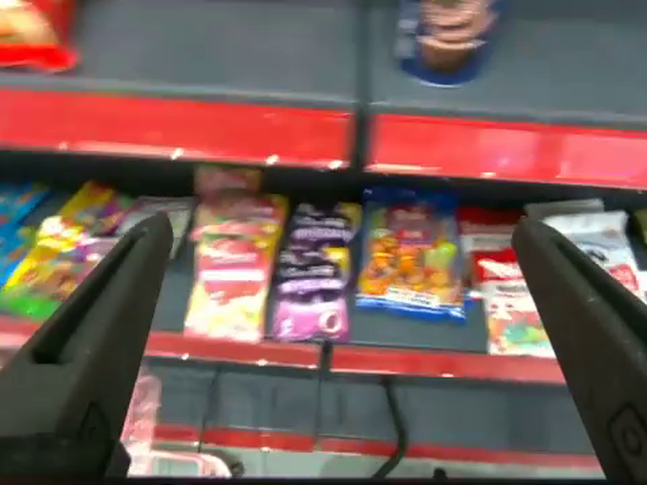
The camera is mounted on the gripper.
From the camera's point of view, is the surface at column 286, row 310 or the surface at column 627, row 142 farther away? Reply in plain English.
My answer is the surface at column 286, row 310.

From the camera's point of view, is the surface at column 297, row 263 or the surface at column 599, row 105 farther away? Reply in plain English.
My answer is the surface at column 297, row 263.

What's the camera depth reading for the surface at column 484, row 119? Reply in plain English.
29.3cm from the camera.

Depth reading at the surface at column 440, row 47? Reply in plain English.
29.8cm.

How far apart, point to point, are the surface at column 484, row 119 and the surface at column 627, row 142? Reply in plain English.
Around 9.6cm.

